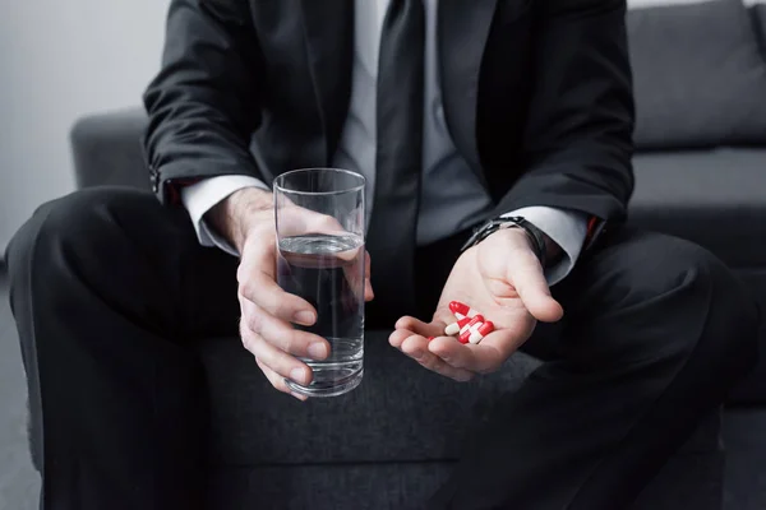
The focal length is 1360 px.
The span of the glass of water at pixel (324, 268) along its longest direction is 15.4cm.
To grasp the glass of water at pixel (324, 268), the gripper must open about 5.8cm.
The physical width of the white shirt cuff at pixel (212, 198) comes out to 6.8cm.
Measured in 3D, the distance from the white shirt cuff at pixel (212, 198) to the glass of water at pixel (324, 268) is 20.1cm.
